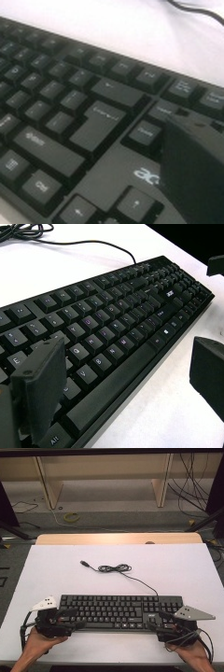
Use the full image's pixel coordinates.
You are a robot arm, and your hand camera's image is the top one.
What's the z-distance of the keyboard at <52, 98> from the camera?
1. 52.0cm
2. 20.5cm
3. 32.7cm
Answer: 2
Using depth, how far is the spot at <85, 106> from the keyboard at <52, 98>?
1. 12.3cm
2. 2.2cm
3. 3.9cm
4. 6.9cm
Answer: 2
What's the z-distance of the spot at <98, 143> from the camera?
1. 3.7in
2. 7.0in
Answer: 2
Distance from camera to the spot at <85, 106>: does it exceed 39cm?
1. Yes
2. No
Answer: 2
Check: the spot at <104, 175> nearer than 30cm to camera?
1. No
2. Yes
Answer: 2
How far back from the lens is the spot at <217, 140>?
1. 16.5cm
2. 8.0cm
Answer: 2
